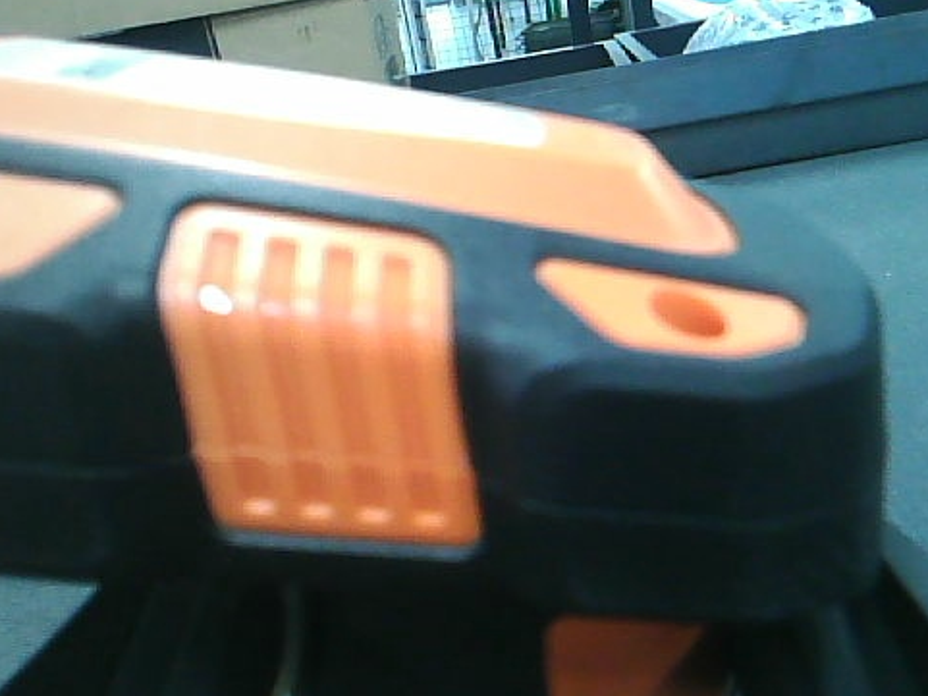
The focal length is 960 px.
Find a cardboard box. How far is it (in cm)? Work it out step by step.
Pixel: (340, 35)
Endpoints: (215, 37), (400, 37)
Apparent size = 400 − 215 = 185 px
Real size ≈ 14.5 cm
Depth = focal length × real size ÷ apparent size = 960 × 14.5 ÷ 185 = 75.2 cm
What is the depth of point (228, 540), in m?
0.067
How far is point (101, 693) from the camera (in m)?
0.081
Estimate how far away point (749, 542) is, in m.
0.067
